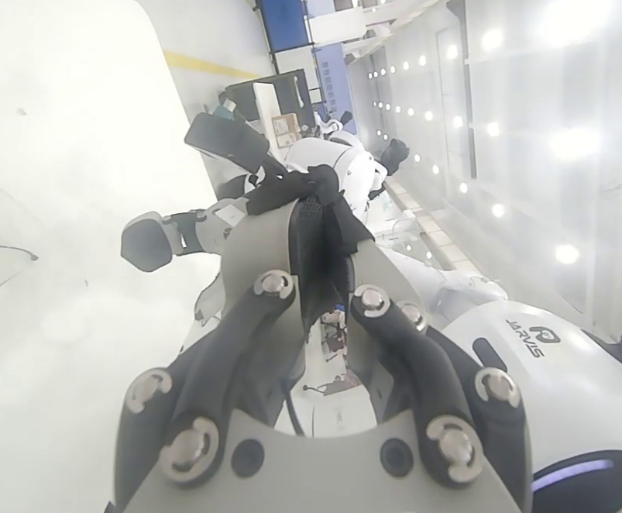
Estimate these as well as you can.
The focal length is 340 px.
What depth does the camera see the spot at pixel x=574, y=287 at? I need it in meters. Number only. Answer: 4.713
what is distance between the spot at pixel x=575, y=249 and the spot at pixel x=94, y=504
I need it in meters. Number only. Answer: 5.641
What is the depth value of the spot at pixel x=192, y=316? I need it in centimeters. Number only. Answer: 69.5
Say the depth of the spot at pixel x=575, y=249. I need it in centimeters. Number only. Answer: 452.5
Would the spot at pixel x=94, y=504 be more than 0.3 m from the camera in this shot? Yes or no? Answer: yes
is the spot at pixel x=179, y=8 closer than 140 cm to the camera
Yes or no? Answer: no
